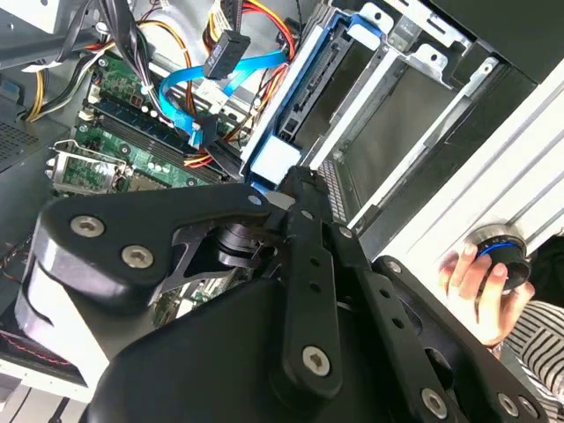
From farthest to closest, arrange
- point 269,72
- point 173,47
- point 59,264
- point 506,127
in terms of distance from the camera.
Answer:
1. point 506,127
2. point 173,47
3. point 269,72
4. point 59,264

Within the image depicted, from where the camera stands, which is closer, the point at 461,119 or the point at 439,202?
the point at 461,119

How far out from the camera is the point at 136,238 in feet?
0.244

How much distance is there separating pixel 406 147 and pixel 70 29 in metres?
0.247

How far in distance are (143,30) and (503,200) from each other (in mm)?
419

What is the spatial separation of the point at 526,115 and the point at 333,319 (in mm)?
381

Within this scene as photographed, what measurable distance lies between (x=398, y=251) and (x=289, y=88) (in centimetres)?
30.8

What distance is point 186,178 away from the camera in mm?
377

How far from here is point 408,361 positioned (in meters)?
0.073

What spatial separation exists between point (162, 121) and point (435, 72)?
0.809 feet

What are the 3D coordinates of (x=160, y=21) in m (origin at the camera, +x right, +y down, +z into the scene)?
(-0.101, -0.159, 0.292)

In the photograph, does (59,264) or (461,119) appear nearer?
(59,264)

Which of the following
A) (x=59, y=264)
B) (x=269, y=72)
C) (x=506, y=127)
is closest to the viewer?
(x=59, y=264)

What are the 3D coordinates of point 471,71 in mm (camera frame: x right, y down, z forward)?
(93, -68, 169)

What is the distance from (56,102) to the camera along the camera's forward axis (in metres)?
0.328

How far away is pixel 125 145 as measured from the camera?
358mm

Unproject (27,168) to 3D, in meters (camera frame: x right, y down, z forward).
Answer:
(-0.227, -0.037, 0.311)

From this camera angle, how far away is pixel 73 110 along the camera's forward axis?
0.350 m

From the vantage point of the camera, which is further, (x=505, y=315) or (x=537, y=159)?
(x=505, y=315)

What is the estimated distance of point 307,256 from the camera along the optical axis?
0.301 ft

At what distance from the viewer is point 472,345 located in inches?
3.73

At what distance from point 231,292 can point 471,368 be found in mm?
64

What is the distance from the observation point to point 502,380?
8.6 cm
